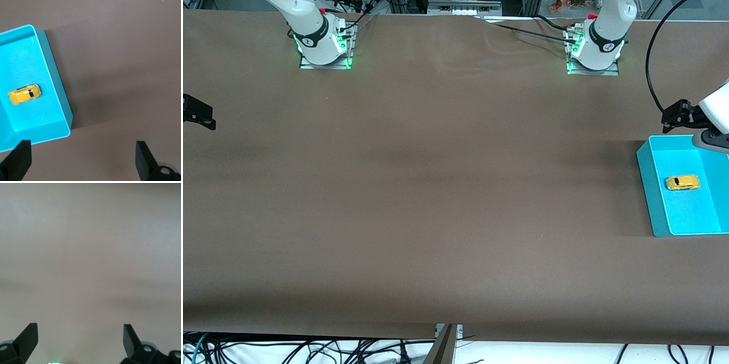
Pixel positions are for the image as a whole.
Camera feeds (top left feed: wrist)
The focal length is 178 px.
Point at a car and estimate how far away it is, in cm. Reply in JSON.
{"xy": [24, 95], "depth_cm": 54.5}
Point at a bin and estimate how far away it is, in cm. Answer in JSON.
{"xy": [55, 79], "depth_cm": 50.3}
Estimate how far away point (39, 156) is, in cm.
64.1
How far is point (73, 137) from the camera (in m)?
0.617
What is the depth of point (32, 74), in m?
0.572
